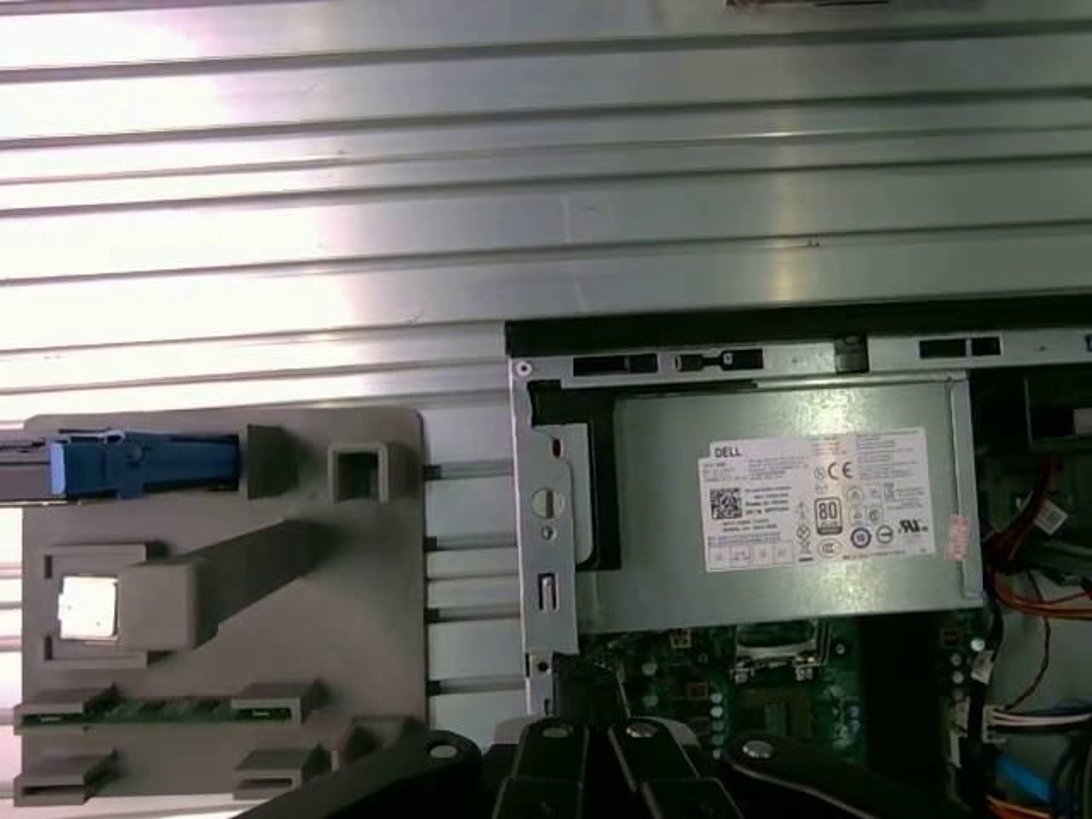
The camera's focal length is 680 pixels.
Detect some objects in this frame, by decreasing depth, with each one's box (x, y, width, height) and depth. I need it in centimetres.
1. green circuit board: [584, 619, 283, 145]; 35.6 cm
2. green circuit board: [20, 698, 272, 29]; 34.5 cm

